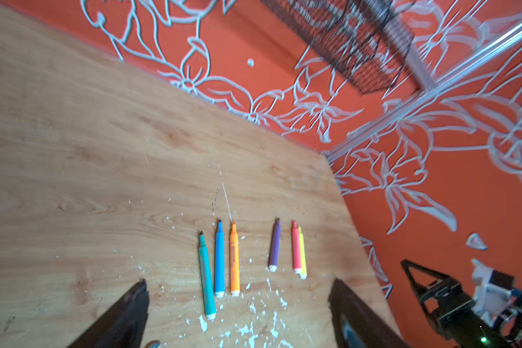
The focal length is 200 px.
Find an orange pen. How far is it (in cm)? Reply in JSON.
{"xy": [235, 282], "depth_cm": 35.1}
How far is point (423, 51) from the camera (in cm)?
60.2
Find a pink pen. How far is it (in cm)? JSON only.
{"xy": [294, 228], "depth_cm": 51.9}
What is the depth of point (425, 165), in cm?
67.7
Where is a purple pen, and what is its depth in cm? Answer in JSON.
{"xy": [274, 254], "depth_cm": 43.3}
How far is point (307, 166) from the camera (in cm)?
73.6
